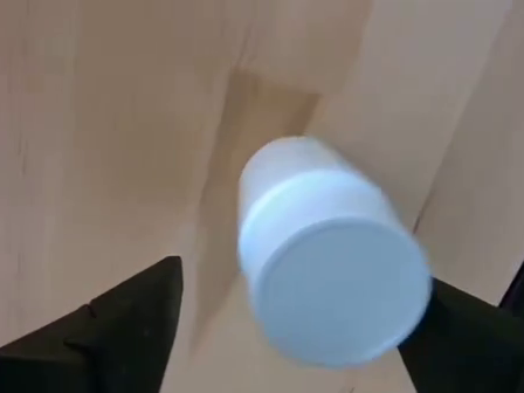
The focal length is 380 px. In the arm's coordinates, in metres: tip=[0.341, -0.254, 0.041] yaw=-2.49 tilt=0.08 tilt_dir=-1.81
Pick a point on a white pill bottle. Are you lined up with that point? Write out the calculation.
White pill bottle: at (331, 263)
Spot straight below the gripper: (288, 280)
Error right in the image ≈ 0.004 m
Error up in the image ≈ 0.020 m
Image right, in the arm's axes = (cos(yaw), sin(yaw)) = (cos(-2.49), sin(-2.49)) = (-0.795, -0.606)
Image up, in the arm's axes = (-sin(yaw), cos(yaw)) = (0.606, -0.795)
Move = error right · image right + error up · image up = 0.004 · (-0.795, -0.606) + 0.020 · (0.606, -0.795) = (0.009, -0.018) m
Goal = tip + move = (0.341, -0.254) + (0.009, -0.018) = (0.350, -0.272) m
Distance to move = √(0.009² + (-0.018)²) = 0.02012 m
Lined up (within 0.02 m)? 0.02012 ≥ 0.02, so no
